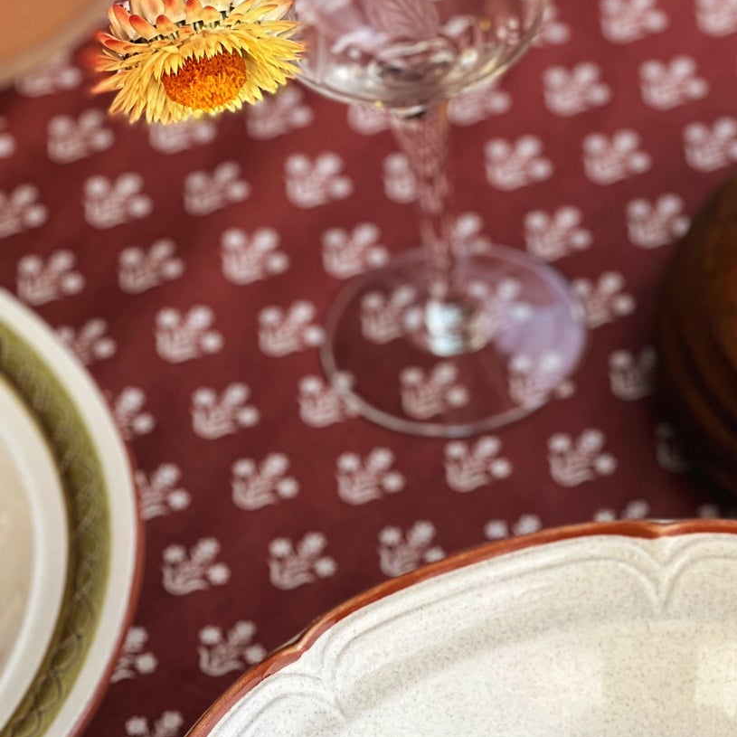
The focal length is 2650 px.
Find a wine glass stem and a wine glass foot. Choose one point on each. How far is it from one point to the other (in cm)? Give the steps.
Wine glass stem: at (438, 233), depth ~ 70.9 cm
Wine glass foot: at (448, 354), depth ~ 72.9 cm
Offset across the image ~ 2.9 cm
Depth offset = 72.9 - 70.9 = 2.0 cm
Straight-line distance = sqrt(offset across the image**2 + depth offset**2) = sqrt(2.9**2 + 2.0**2) = 3.5 cm
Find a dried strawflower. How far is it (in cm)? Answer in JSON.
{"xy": [197, 47], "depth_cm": 55.2}
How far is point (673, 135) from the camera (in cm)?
77.3
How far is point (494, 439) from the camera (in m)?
0.711
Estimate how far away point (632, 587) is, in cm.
60.1
